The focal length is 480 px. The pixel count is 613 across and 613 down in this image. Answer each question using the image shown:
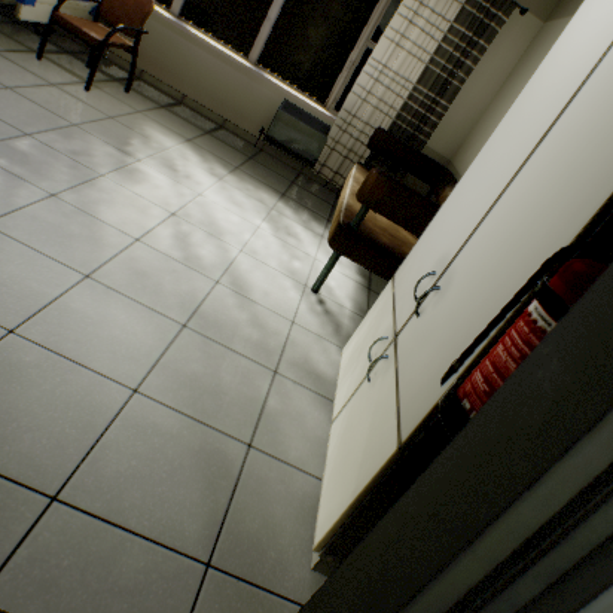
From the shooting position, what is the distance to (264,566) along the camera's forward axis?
1.67 meters

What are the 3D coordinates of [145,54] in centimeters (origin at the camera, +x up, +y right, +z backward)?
(273, -172, -511)

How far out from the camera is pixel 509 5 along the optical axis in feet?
13.7

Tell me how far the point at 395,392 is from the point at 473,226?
663 millimetres

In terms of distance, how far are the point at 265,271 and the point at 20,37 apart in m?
3.42

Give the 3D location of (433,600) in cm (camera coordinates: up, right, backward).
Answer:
(-44, 19, -74)

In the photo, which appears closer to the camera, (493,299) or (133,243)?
(493,299)

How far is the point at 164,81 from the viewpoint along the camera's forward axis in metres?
5.21

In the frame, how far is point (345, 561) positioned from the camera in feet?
3.34

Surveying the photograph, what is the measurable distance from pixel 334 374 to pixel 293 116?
342cm

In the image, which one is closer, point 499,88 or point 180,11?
point 499,88

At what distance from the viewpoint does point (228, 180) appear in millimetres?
4159

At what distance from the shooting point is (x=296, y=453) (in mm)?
2113

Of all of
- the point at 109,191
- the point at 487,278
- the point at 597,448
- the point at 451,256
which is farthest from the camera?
the point at 109,191

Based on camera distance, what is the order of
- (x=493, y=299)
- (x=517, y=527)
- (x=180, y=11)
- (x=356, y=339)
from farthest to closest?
(x=180, y=11) > (x=356, y=339) > (x=493, y=299) > (x=517, y=527)

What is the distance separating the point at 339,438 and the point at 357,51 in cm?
435

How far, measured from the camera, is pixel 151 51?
508cm

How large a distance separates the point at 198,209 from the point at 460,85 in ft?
10.1

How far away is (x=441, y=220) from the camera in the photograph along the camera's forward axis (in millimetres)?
2113

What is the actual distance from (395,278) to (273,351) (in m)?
0.75

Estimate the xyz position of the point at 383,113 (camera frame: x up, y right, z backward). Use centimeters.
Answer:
(205, 82, -483)

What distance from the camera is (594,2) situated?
5.31 ft

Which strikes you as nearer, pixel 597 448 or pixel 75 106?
pixel 597 448
